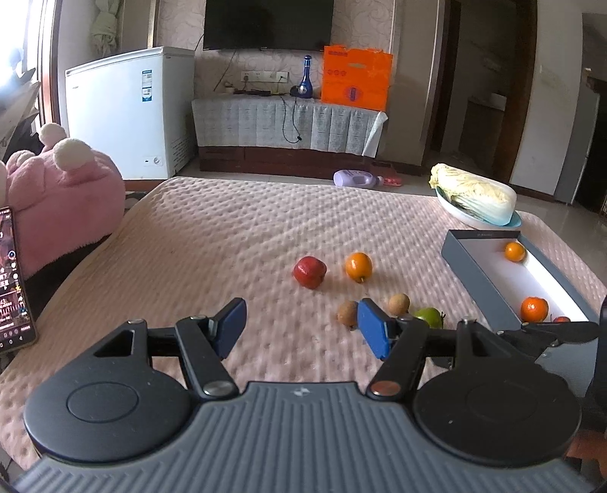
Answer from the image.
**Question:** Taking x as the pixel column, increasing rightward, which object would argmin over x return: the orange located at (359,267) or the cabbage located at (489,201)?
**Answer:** the orange

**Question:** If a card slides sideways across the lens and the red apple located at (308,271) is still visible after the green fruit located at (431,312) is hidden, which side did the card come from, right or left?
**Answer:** right

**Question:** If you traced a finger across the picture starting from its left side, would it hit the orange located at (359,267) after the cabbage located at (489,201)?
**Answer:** no

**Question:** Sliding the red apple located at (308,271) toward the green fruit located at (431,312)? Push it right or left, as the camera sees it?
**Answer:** right

